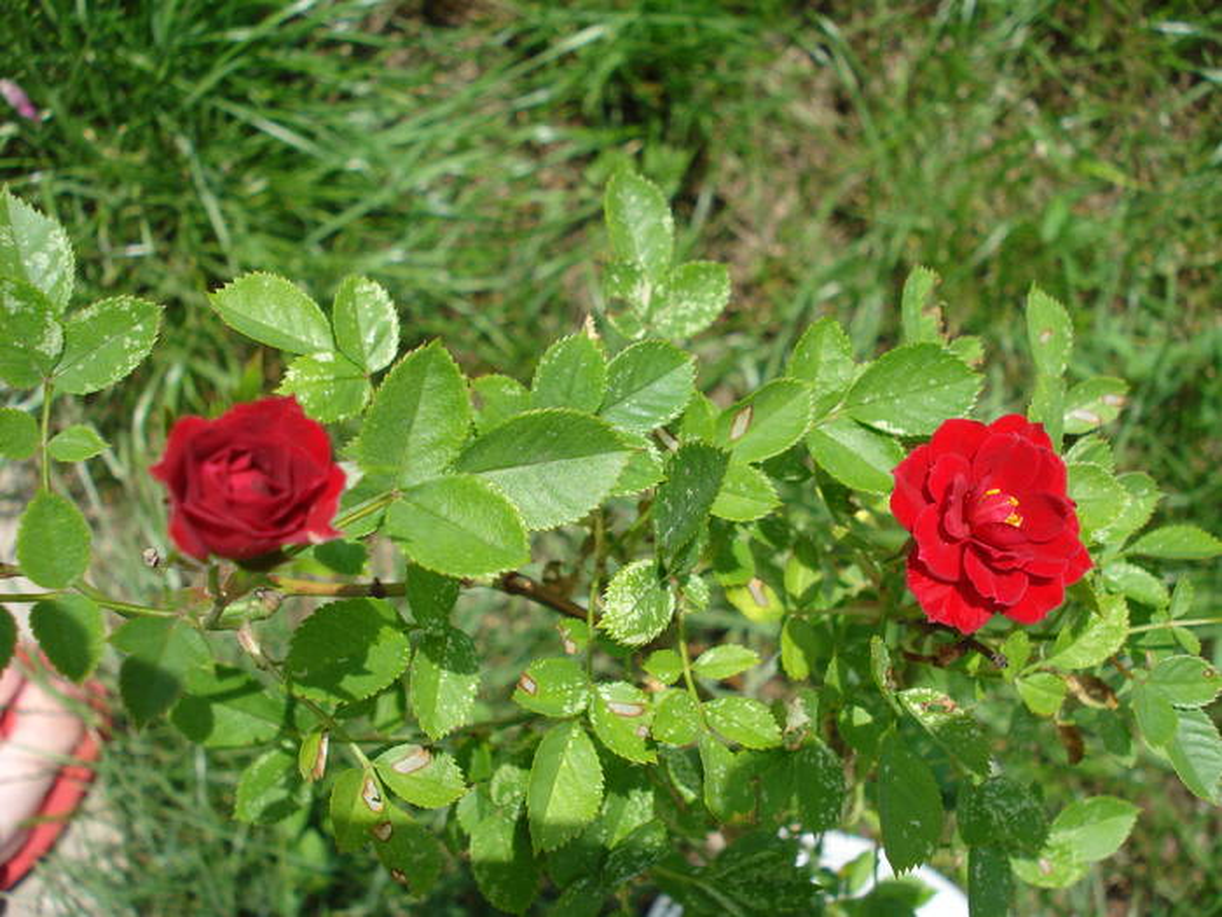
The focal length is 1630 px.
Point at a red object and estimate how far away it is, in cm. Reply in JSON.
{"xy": [988, 523], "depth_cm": 34.9}
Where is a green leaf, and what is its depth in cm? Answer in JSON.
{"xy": [549, 463], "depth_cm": 34.0}
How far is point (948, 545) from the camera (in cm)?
35.3
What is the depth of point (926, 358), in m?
0.379
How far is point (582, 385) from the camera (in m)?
0.358
